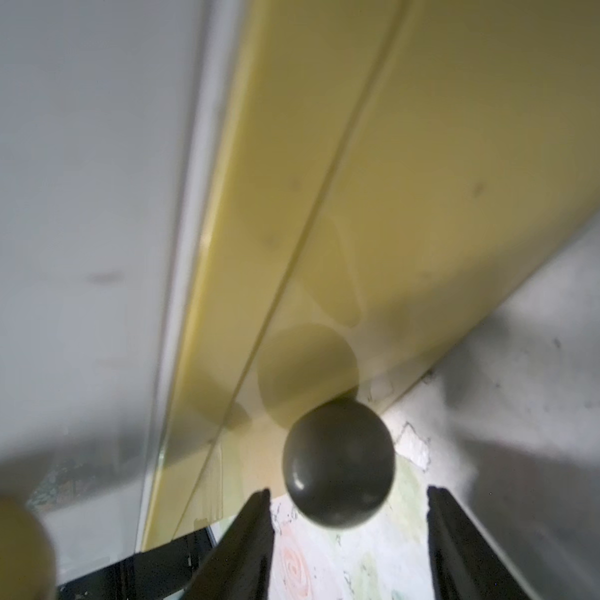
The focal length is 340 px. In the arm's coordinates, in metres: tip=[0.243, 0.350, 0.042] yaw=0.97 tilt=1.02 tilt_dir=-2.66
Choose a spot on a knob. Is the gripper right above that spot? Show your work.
Knob: at (338, 463)
Where the gripper would land: (411, 473)
Offset right in the image ≈ 0.014 m (measured in the arm's xy plane; from this camera angle, the point appears left of the landing spot)
Offset up in the image ≈ 0.019 m
Image right, in the arm's axes = (cos(yaw), sin(yaw)) = (cos(0.97), sin(0.97)) = (0.565, 0.825)
Image up, in the arm's axes = (-sin(yaw), cos(yaw)) = (-0.825, 0.565)
Move = offset right × image right + offset up × image up = 0.014 × (0.565, 0.825) + 0.019 × (-0.825, 0.565) = (-0.008, 0.022) m
New position = tip + move = (0.243, 0.350) + (-0.008, 0.022) = (0.235, 0.372) m
Distance to move = √((-0.008)² + 0.022²) = 0.023 m
Lined up (within 0.02 m)? 0.023 ≥ 0.02, so no
